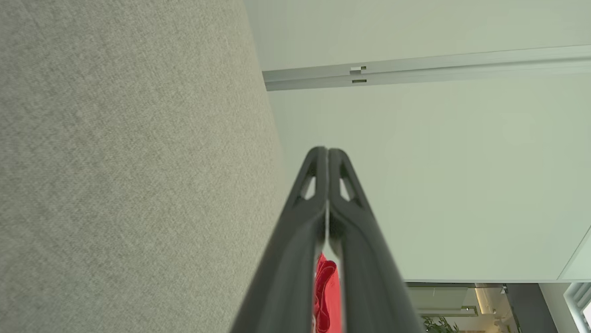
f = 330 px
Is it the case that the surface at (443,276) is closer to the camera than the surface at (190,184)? no
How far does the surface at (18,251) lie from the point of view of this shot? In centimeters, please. 12.4 centimetres
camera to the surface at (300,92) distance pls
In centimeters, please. 78.9 centimetres
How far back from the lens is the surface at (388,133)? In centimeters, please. 84.0 centimetres
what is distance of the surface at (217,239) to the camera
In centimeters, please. 25.9 centimetres
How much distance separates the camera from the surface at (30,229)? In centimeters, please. 12.7 centimetres
